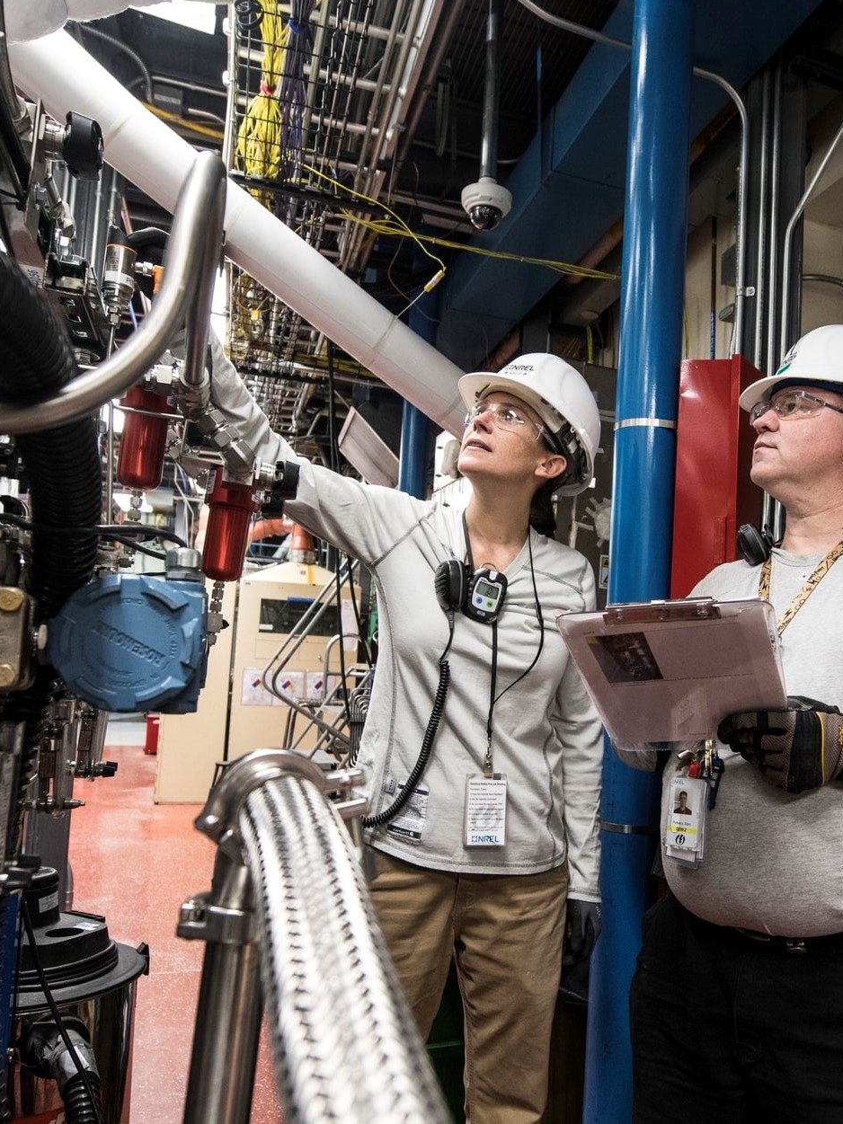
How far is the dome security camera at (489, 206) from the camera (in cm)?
274.6
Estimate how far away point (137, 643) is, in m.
0.904
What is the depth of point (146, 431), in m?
1.250
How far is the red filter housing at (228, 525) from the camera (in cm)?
128.1
